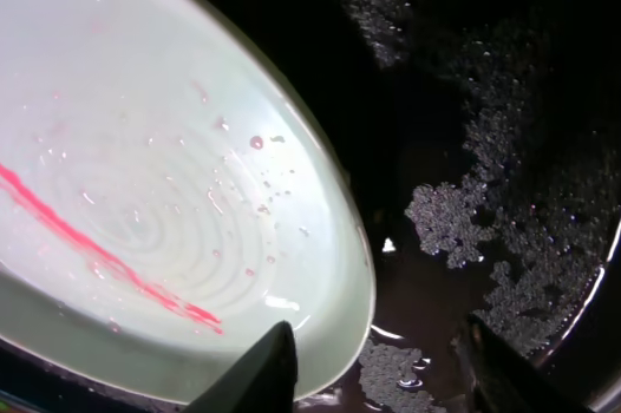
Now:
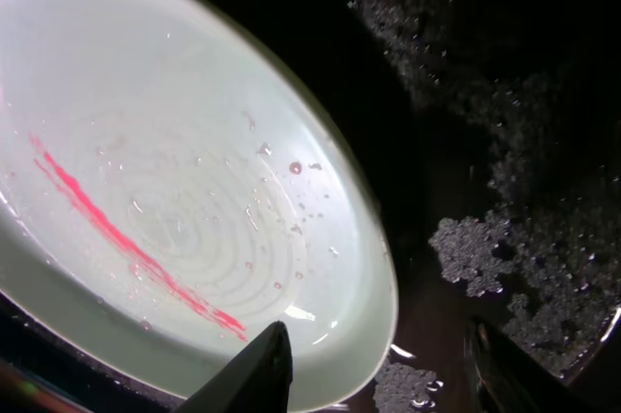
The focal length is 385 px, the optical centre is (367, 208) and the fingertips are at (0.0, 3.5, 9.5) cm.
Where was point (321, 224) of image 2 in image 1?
[289, 201]
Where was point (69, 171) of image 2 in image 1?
[5, 164]
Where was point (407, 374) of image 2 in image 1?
[392, 354]
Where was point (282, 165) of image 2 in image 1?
[242, 141]
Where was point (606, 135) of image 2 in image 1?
[582, 84]
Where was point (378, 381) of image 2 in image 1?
[363, 364]
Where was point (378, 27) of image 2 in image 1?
out of view
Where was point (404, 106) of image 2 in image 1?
[368, 64]
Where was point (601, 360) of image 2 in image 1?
[587, 323]
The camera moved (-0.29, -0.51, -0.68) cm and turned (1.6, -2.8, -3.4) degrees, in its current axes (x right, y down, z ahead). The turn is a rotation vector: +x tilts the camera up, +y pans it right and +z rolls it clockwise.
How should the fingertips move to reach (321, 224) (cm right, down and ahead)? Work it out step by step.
Same point in image 1: (289, 201)
Lens distortion: small
With the camera's turn undone = (289, 201) rotated by (-1.6, 2.8, 3.4) degrees = (309, 208)
Parallax in y = 208 − 224 = -16 px
Pixels from centre = 208 − 208 = 0 px
Depth = (focal length × move down − pixels from centre × move ahead) ÷ parallax = (385 × (-0.51) − 0 × (-0.68)) ÷ (-16) = (-196.35 − 0) ÷ (-16) = -196.35 ÷ (-16) = 12.3 cm
Right of the camera = (x − centre x) × depth ÷ focal length = (321 − 367) × 12.3 ÷ 385 = -1.5 cm
Down from the camera = (y − centre y) × depth ÷ focal length = (224 − 208) × 12.3 ÷ 385 = 0.5 cm
From the fingertips = (right, down, depth) − fingertips = (-1.5, 0.5, 12.3) − (0.0, 3.5, 9.5) = (-1.5, -3.0, 2.8) cm
Between the fingers? no
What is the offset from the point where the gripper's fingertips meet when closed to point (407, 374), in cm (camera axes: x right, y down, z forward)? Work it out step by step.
Same point in image 1: (392, 354)
Lens distortion: small
With the camera's turn undone = (392, 354) rotated by (-1.6, 2.8, 3.4) degrees = (402, 369)
Parallax in x = 402 − 407 = -5 px, too small to triangulate
Depth ≈ 16.0 cm
Right of the camera = (x − centre x) × depth ÷ focal length = (407 − 367) × 16.0 ÷ 385 = 1.7 cm
Down from the camera = (y − centre y) × depth ÷ focal length = (374 − 208) × 16.0 ÷ 385 = 6.9 cm
From the fingertips = (right, down, depth) − fingertips = (1.7, 6.9, 16.0) − (0.0, 3.5, 9.5) = (1.7, 3.4, 6.5) cm
Between the fingers? no
